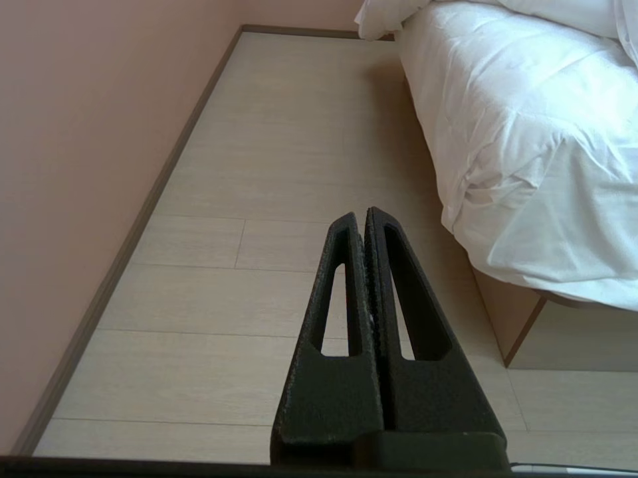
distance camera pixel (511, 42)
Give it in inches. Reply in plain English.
Pixel (511, 42) sits 27.7 in from the camera.
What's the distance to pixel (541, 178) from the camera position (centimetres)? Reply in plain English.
Looking through the camera, pixel (541, 178) is about 55.4 cm away.
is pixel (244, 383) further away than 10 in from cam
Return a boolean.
True
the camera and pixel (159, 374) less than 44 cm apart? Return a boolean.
False
